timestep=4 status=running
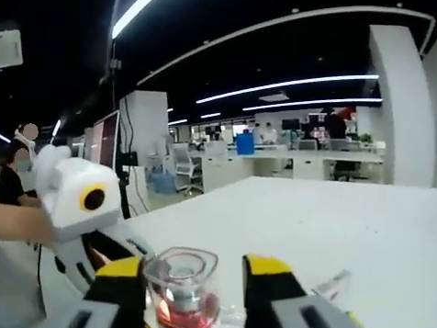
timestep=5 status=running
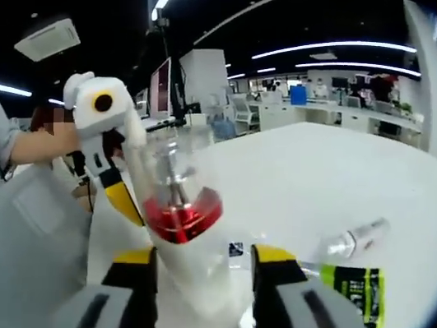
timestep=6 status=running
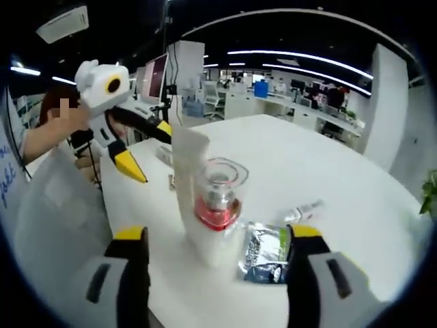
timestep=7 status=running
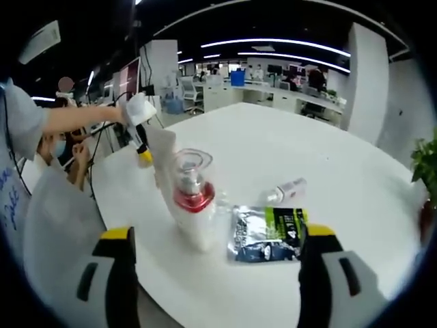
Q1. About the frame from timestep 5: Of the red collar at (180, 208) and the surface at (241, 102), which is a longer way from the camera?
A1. Between the red collar at (180, 208) and the surface at (241, 102), the greater distance from the camera belongs to the surface at (241, 102).

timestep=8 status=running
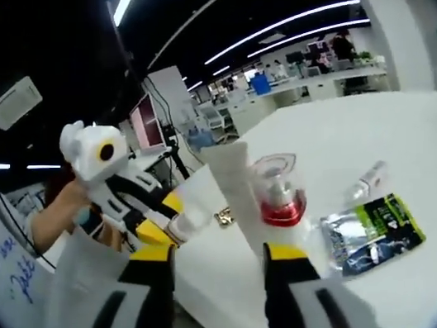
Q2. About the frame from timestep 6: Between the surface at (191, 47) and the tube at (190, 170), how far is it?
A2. The distance separating the tube at (190, 170) and the surface at (191, 47) is roughly 5038 millimeters.

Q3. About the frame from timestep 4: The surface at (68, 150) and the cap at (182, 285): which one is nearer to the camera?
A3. Weighing the surface at (68, 150) against the cap at (182, 285) for camera distance, the nearer is the cap at (182, 285).

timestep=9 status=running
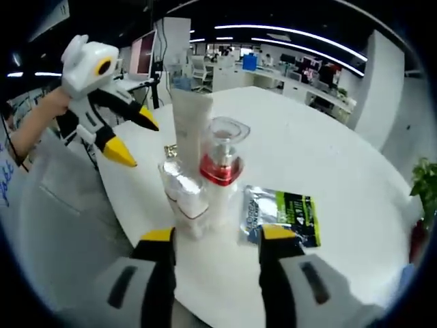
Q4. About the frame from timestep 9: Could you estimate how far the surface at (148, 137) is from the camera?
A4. The surface at (148, 137) is at a depth of 397 millimeters.

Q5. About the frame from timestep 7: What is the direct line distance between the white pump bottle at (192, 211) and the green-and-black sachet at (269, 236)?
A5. Measured point to point, the white pump bottle at (192, 211) and the green-and-black sachet at (269, 236) are 156 millimeters apart.

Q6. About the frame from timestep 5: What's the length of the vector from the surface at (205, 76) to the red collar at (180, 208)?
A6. Going straight from the surface at (205, 76) to the red collar at (180, 208) covers 4801 millimeters.

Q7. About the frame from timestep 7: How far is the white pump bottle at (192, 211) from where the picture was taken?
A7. The distance from the camera to the white pump bottle at (192, 211) is 136 millimeters.

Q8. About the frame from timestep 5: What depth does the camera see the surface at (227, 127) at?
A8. The range from the camera to the surface at (227, 127) is 3516 millimeters.

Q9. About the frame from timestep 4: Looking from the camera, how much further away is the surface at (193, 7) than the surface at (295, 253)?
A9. Taking the surface at (295, 253) as the reference, the surface at (193, 7) is farther away by 1563 millimeters.

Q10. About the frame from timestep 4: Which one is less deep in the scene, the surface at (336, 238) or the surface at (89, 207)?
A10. Looking at the surface at (336, 238) and the surface at (89, 207), what sits nearer the lens is the surface at (89, 207).

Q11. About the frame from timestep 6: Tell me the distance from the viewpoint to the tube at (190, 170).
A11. In camera coordinates, the tube at (190, 170) has a depth of 132 millimeters.

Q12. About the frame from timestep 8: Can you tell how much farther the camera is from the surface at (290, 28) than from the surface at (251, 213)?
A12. The distance from the camera to the surface at (290, 28) minus the distance to the surface at (251, 213) comes out to 3474 millimeters.

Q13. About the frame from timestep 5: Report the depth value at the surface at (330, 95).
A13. The surface at (330, 95) is at a depth of 3716 millimeters.

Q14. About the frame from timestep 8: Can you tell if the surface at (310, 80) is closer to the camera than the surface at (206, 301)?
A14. no

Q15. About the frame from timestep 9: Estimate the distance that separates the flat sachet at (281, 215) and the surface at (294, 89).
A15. The actual distance between the flat sachet at (281, 215) and the surface at (294, 89) is close to 2259 millimeters.

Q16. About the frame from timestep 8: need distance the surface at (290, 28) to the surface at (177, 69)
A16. As the crow flies, the surface at (290, 28) to the surface at (177, 69) is 3638 millimeters.

